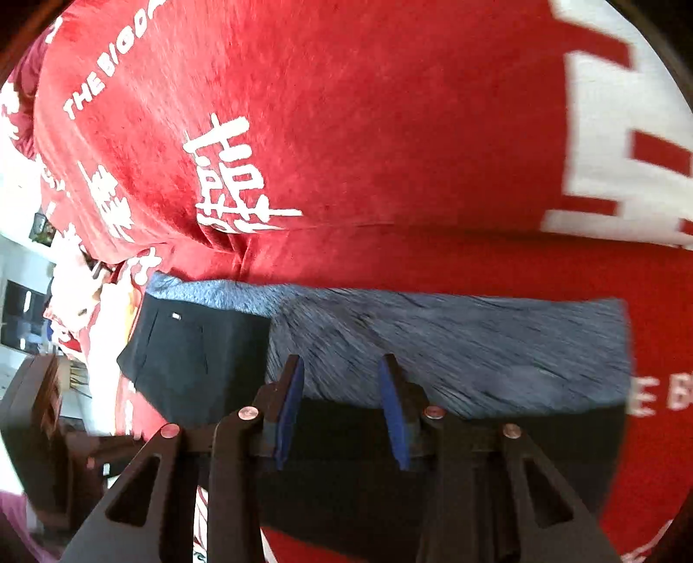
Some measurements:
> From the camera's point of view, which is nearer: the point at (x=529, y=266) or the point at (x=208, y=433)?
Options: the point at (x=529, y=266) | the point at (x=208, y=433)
the point at (x=208, y=433)
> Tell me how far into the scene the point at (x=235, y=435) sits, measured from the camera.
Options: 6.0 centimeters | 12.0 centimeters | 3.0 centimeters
6.0 centimeters
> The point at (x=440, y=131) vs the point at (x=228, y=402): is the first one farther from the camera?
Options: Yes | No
No
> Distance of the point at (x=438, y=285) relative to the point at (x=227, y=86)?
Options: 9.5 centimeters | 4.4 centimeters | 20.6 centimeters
20.6 centimeters
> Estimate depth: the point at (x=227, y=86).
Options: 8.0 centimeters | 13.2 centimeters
13.2 centimeters
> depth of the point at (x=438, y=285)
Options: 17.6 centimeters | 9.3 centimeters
17.6 centimeters
